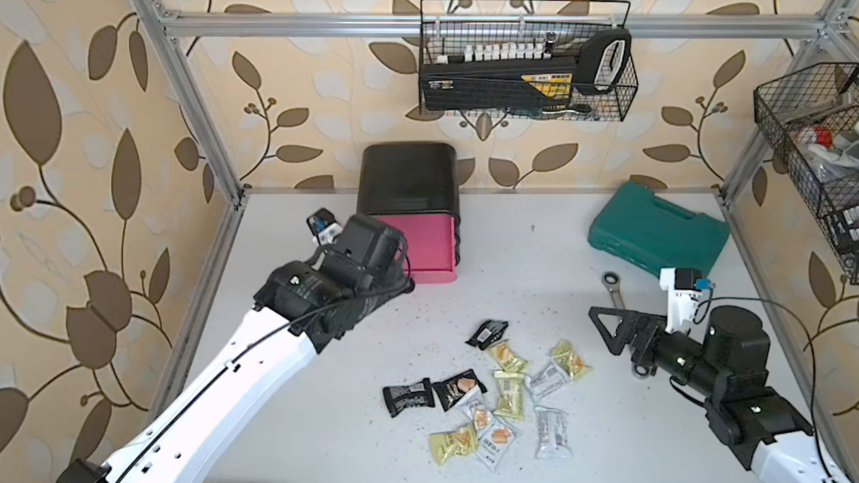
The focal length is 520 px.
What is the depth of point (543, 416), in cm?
87.7
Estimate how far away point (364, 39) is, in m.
0.974
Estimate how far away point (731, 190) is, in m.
1.229
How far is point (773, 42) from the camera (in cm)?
97.2
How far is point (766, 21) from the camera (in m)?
0.924
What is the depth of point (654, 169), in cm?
122.1
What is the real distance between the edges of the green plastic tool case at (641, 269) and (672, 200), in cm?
20.7
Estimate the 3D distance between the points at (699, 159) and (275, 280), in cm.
103.9
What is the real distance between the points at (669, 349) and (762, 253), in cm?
62.9
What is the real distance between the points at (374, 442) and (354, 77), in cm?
68.3
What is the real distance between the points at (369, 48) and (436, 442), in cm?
72.0
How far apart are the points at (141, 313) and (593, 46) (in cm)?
90.4
